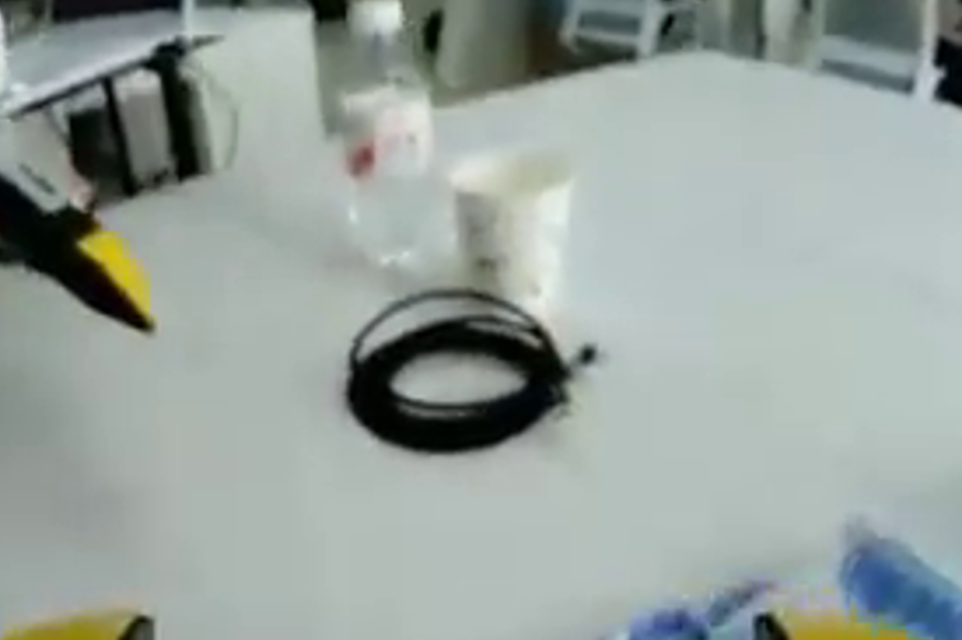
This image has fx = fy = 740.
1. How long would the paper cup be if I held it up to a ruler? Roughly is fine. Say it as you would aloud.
Eighty-eight millimetres
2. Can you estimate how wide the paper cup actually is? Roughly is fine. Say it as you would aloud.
Fifty-nine millimetres
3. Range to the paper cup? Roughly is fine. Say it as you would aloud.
Three hundred ninety-nine millimetres
